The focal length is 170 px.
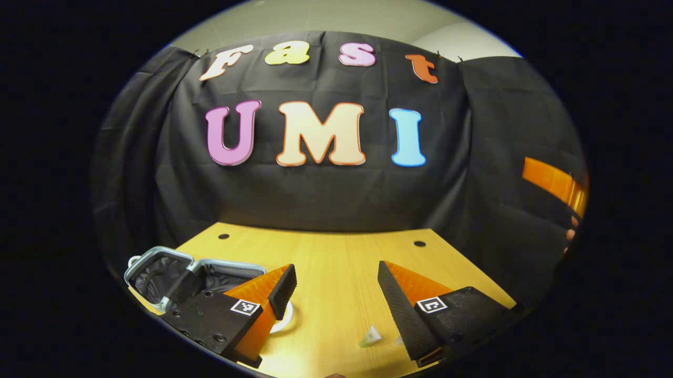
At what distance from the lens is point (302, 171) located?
2.084ft

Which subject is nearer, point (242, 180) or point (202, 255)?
point (202, 255)

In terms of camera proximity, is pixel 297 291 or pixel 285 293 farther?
pixel 297 291

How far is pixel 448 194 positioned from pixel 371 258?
50.7cm

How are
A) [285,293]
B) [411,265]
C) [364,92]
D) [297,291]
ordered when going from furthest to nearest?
[364,92] → [411,265] → [297,291] → [285,293]

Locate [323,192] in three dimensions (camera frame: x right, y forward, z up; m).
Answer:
(-0.048, 0.670, -0.006)

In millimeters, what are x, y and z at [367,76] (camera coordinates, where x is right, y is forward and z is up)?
(134, 540, 542)

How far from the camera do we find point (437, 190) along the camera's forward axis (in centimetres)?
68.9

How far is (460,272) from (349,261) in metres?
0.367

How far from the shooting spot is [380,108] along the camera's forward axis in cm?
57.7

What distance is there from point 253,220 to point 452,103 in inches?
46.71

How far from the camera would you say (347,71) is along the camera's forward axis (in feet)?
1.733

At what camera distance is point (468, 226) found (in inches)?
24.21

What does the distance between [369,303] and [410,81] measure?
938 mm

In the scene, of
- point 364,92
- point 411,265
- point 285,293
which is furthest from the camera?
point 364,92

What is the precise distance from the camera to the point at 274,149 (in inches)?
23.63

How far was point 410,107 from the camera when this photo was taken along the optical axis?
594 mm

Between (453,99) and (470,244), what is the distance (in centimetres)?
85.0

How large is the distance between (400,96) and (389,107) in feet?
0.303

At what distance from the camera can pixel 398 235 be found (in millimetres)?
639

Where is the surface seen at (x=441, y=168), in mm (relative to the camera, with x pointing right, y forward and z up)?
(490, 663, 117)

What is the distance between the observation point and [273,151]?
1.978ft

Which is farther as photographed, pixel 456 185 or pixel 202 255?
pixel 456 185
